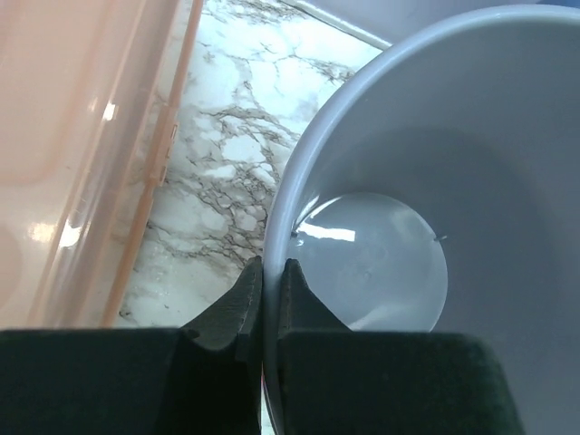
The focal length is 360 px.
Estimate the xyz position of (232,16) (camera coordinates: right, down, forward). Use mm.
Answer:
(-86, -291, 500)

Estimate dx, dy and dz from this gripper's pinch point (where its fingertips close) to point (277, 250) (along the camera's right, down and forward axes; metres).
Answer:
(0.001, -0.009, -0.022)

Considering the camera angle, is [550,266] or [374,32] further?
[374,32]

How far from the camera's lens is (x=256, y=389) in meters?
0.086

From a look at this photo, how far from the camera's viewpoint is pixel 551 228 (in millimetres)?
238

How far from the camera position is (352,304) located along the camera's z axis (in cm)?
25.8

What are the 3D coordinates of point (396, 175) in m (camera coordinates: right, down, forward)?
(0.075, -0.034, 0.257)

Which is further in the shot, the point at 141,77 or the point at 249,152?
the point at 249,152

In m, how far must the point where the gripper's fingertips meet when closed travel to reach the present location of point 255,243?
0.312

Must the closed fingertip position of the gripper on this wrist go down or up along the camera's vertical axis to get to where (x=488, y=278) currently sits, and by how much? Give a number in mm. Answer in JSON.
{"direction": "down", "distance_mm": 23}

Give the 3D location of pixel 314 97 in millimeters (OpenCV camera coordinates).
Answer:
(31, -185, 528)

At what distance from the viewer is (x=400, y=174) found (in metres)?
0.258

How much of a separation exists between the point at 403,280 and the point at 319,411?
255mm

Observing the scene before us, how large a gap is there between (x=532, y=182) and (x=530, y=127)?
43mm

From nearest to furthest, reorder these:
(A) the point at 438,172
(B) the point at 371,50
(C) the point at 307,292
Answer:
(C) the point at 307,292
(A) the point at 438,172
(B) the point at 371,50

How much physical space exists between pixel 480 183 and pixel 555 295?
0.088 meters

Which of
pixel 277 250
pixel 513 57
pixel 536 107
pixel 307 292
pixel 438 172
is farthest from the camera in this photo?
pixel 438 172

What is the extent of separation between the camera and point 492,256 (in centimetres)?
26.0

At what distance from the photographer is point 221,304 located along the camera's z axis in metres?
0.095

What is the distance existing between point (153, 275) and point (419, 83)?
34.5cm

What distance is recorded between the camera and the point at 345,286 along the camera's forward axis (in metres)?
0.257

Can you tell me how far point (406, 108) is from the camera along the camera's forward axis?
20.1 cm

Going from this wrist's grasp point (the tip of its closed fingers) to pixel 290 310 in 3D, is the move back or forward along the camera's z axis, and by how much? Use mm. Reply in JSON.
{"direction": "back", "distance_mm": 58}

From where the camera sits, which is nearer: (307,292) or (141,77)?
(307,292)

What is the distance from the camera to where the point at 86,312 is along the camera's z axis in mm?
231

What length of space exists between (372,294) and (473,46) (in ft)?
0.555

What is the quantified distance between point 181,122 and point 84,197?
269 millimetres
